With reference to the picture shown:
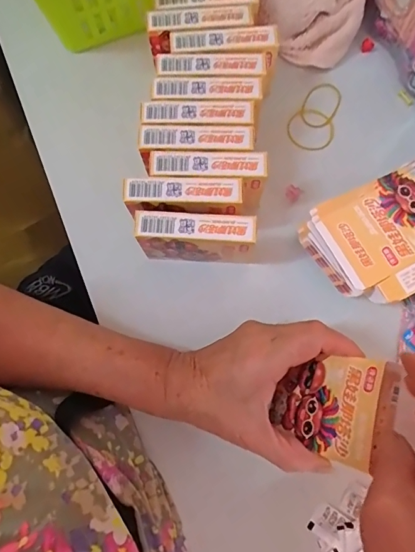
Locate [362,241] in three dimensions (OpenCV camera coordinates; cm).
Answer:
(11.9, -2.6, 31.0)

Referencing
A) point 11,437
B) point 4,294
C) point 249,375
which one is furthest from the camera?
point 4,294

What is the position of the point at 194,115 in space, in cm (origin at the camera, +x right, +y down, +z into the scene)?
(-1.1, -12.7, 31.9)

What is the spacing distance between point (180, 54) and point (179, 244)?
160 millimetres

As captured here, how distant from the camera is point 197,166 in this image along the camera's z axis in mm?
310

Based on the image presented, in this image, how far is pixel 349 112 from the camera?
1.275 ft

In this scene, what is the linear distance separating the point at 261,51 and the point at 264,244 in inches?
6.29

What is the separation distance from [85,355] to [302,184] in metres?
0.239

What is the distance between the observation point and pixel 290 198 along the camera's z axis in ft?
1.206

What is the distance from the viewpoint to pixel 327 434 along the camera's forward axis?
25.7cm

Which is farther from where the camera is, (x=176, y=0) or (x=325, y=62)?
(x=325, y=62)

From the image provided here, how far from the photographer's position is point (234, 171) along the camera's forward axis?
1.008ft

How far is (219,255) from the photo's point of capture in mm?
330

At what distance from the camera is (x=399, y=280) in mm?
302

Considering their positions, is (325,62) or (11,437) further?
(325,62)

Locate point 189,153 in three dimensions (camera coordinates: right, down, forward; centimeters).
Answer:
(-1.4, -9.4, 31.1)

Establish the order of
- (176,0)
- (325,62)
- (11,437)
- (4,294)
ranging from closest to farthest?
(11,437), (4,294), (176,0), (325,62)

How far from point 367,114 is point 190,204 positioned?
0.696 ft

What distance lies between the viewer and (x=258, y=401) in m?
0.265

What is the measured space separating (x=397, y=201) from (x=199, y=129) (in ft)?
0.541

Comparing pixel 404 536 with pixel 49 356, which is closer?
pixel 404 536

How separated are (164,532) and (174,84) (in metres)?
0.338

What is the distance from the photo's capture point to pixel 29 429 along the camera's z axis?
0.761 ft
